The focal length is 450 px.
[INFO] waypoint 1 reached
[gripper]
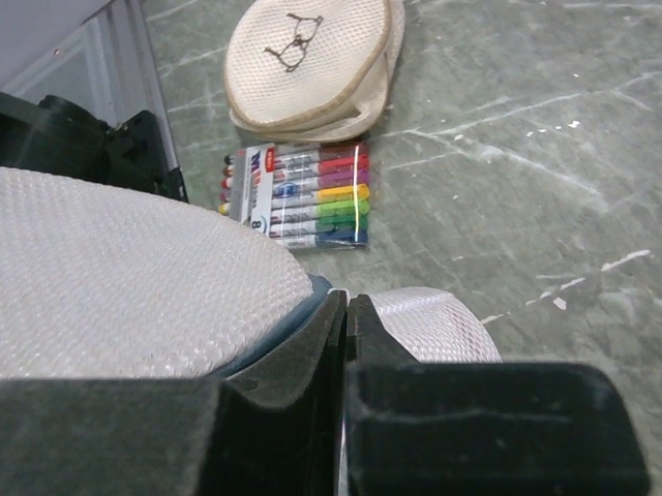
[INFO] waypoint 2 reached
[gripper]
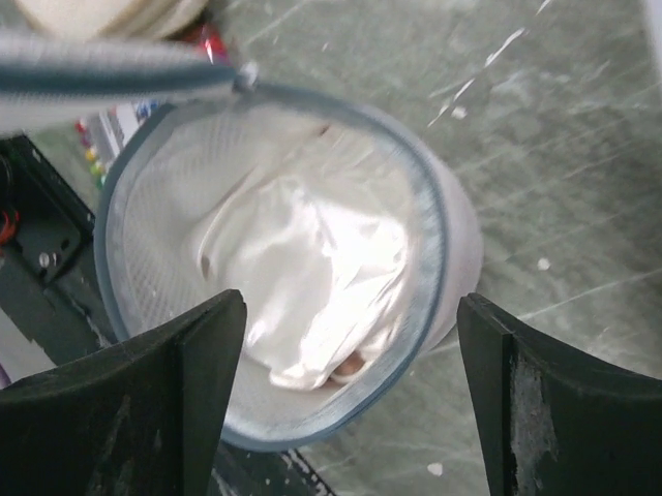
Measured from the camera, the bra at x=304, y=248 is 242mm away.
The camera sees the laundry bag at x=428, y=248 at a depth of 157mm.
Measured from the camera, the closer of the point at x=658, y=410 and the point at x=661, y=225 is the point at x=658, y=410.
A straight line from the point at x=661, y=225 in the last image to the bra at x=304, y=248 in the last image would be 214mm long.
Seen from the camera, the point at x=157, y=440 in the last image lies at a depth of 91mm.
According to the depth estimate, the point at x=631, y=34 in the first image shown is 301mm from the camera.
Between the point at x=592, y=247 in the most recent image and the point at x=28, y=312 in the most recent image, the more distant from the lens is the point at x=28, y=312 in the most recent image.
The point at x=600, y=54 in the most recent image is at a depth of 258mm.
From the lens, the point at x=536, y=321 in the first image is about 286mm away.
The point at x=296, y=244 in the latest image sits 245mm from the camera.
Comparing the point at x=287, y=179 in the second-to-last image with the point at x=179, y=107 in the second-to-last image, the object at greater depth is the point at x=179, y=107 in the second-to-last image.
